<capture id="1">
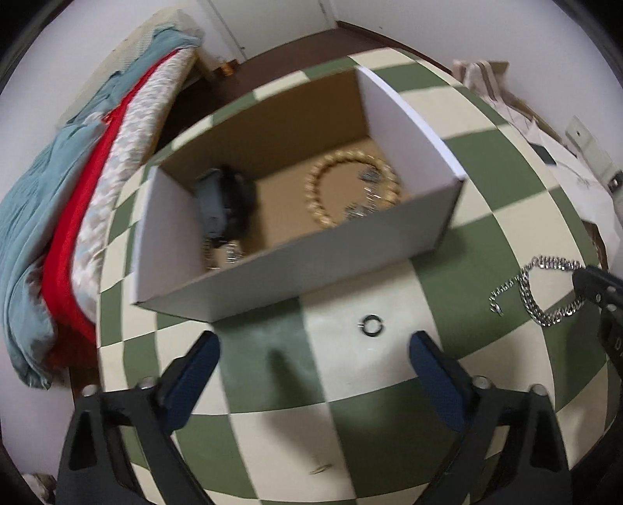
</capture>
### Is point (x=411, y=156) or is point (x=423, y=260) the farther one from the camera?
Point (x=423, y=260)

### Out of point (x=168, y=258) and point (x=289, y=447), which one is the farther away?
Point (x=168, y=258)

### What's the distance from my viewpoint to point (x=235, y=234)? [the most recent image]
15.6 cm

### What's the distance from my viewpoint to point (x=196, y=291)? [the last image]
11.2 cm

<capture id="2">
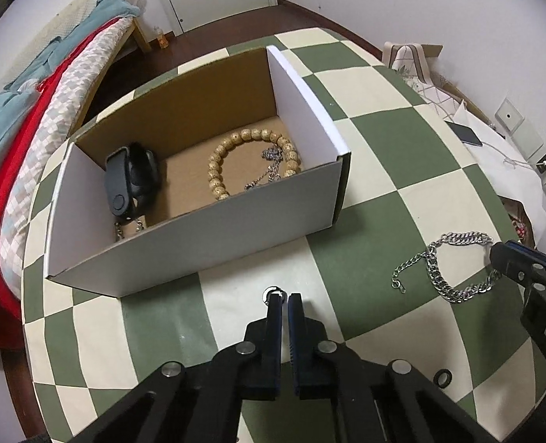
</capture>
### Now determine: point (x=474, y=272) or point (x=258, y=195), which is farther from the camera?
Point (x=474, y=272)

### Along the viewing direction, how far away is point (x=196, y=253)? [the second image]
12.7 cm

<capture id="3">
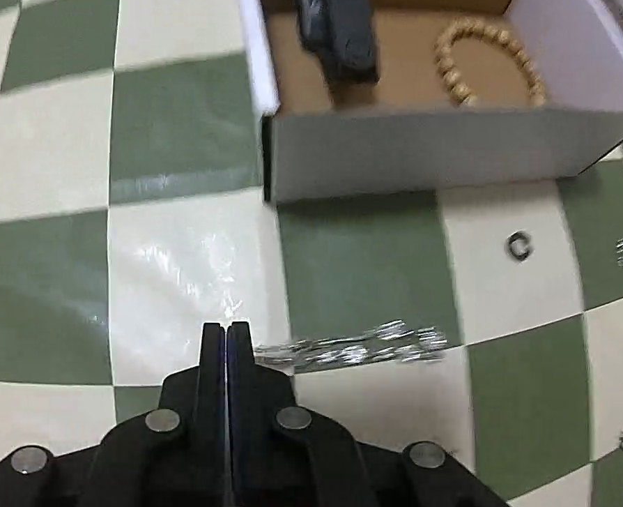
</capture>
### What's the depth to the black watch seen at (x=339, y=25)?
16.0 cm

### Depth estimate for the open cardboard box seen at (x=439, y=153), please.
15.8 cm

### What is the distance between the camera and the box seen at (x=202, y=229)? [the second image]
10.6 cm

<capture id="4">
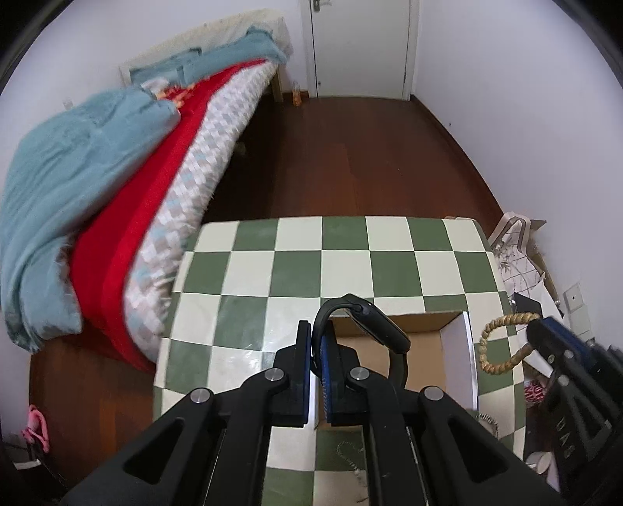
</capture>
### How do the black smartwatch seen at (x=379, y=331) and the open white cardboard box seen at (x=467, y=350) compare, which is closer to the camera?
The black smartwatch

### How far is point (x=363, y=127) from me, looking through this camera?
142.4 cm

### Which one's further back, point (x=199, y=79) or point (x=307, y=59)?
Point (x=307, y=59)

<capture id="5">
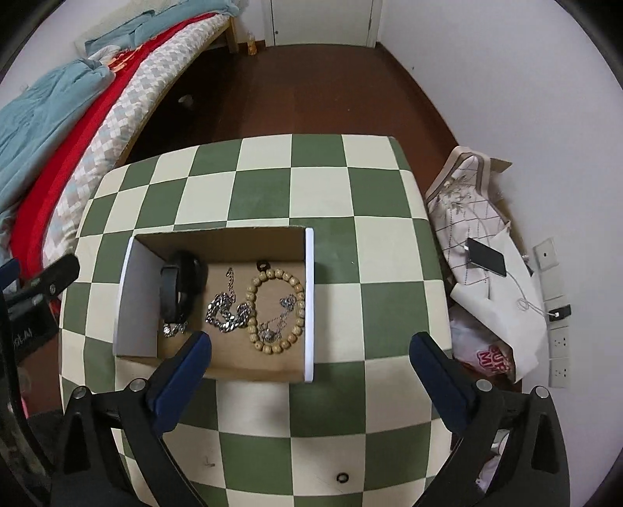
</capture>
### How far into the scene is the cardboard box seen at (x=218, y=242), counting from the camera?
21.4 cm

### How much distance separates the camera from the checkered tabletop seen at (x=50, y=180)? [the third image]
17.8 cm

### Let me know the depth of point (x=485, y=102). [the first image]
16.6 cm

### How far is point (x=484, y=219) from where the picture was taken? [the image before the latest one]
98.0 cm

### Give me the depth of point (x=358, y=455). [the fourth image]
22.2 cm

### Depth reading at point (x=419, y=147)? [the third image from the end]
15.0 cm

